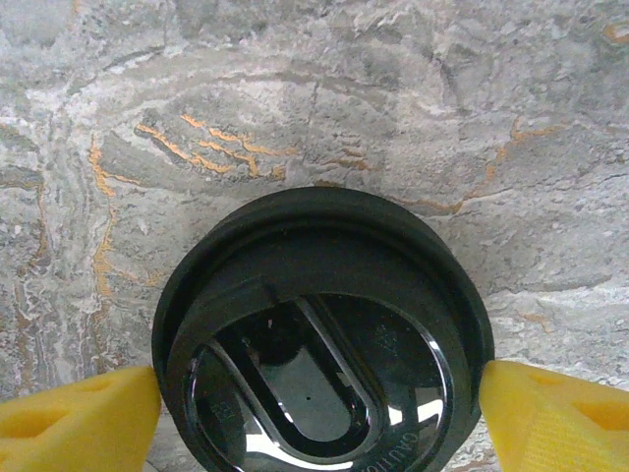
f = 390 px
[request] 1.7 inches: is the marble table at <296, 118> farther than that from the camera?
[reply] yes
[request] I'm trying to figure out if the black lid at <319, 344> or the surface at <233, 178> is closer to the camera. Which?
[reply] The black lid at <319, 344>, I think.
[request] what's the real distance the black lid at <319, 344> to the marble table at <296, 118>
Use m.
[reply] I get 0.056 metres.
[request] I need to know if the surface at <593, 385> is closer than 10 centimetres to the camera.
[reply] yes
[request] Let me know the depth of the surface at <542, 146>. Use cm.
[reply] Estimated at 9.7 centimetres.
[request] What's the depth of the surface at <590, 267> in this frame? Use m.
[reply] That's 0.107 metres.
